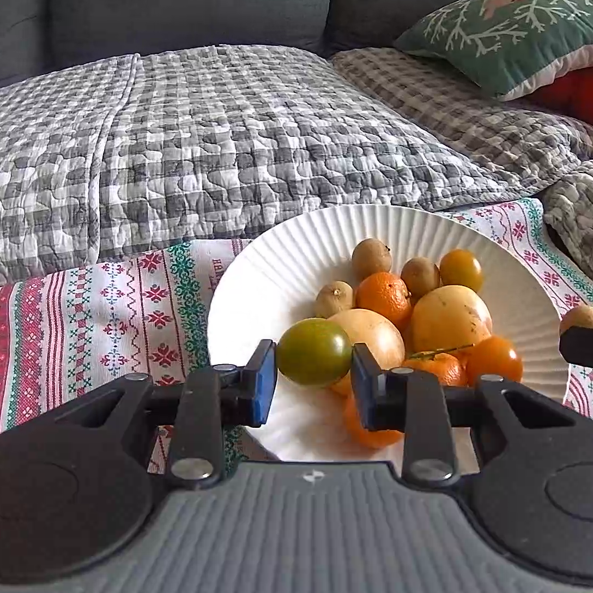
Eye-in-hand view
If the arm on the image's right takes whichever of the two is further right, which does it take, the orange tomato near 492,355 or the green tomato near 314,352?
The orange tomato

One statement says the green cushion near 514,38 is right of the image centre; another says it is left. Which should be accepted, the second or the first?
The first

